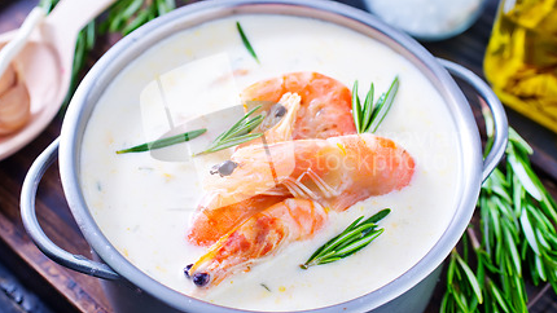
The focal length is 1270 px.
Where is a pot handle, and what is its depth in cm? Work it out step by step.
Pixel: (38, 229)
Opposite edges: (29, 170), (83, 273)
Size in the image = √((83 − 29)² + (273 − 170)²) = 116 px
Real size ≈ 4.1 cm
Distance = focal length × real size / size in the image = 1270 × 4.1 / 116 = 44.9 cm
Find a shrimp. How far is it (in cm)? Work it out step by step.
Pixel: (314, 172)
Opposite edges: (205, 183), (412, 162)
Size in the image = √((412 − 205)² + (183 − 162)²) = 208 px
Real size ≈ 7.4 cm
Distance = focal length × real size / size in the image = 1270 × 7.4 / 208 = 45.2 cm
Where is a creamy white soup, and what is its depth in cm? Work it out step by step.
Pixel: (215, 87)
Opposite edges: (83, 144), (456, 177)
Size in the image = √((456 − 83)² + (177 − 144)²) = 374 px
Real size ≈ 14.0 cm
Distance = focal length × real size / size in the image = 1270 × 14.0 / 374 = 47.5 cm
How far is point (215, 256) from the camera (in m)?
0.432
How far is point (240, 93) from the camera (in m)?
0.482
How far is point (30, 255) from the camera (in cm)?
51.5
